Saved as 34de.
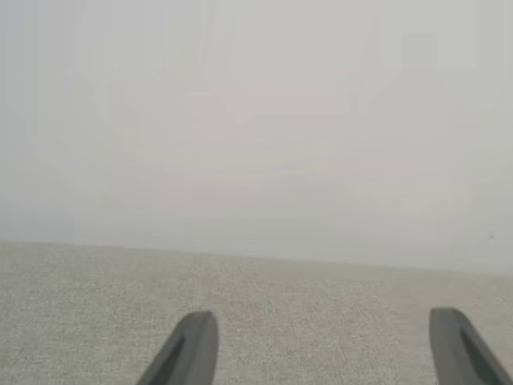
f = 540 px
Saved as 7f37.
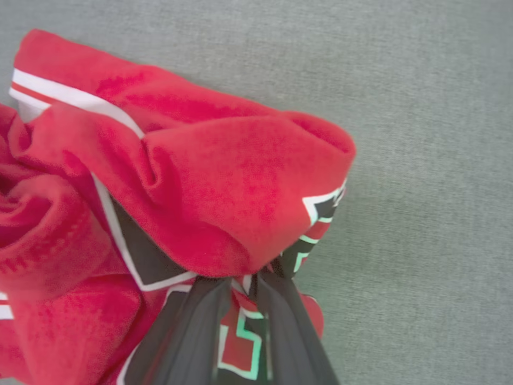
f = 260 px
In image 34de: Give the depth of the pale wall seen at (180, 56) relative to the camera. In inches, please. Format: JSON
{"answer_in": 22.1}
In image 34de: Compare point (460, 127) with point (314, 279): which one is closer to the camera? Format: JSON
{"answer": "point (314, 279)"}
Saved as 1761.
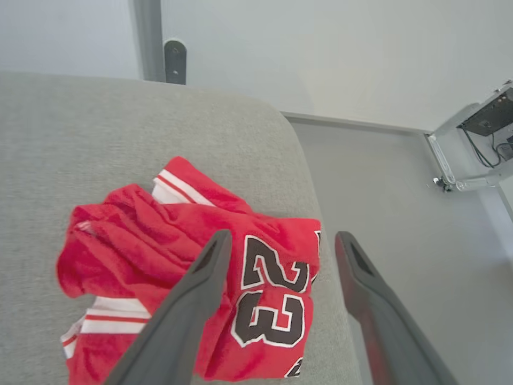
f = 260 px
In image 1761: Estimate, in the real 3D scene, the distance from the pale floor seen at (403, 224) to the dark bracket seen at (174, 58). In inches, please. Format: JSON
{"answer_in": 28.4}
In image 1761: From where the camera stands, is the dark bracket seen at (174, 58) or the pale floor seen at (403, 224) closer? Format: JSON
{"answer": "dark bracket"}
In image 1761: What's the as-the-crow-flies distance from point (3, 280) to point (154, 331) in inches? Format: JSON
{"answer_in": 9.1}
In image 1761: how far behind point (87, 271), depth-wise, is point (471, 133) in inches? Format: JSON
{"answer_in": 29.3}
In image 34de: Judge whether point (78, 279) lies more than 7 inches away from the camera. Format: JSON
{"answer": true}
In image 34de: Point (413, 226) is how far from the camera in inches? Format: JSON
{"answer_in": 26.3}
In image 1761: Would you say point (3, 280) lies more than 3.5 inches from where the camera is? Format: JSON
{"answer": true}
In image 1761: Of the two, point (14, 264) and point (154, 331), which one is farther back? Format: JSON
{"answer": "point (14, 264)"}
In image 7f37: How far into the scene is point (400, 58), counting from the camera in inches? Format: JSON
{"answer_in": 7.0}
